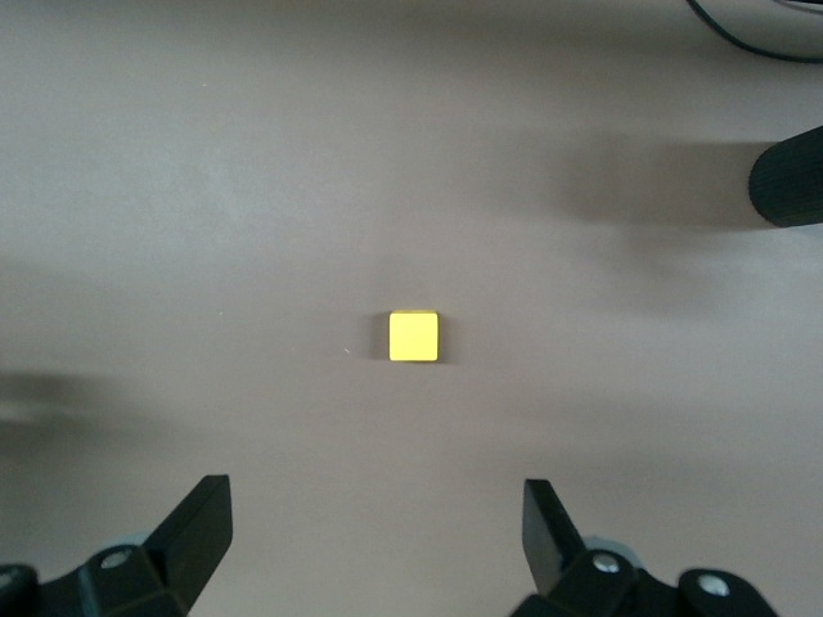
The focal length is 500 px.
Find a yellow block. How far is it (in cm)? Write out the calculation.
Location: (413, 328)
Endpoints: (414, 311), (414, 360)
Size in the image = 360 - 311 = 49 px
True size ≈ 5.1 cm
Depth = focal length * true size / size in the image = 500 * 5.1 / 49 = 52.0 cm
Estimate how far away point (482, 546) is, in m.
0.586
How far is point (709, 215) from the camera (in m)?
0.555
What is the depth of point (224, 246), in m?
0.563
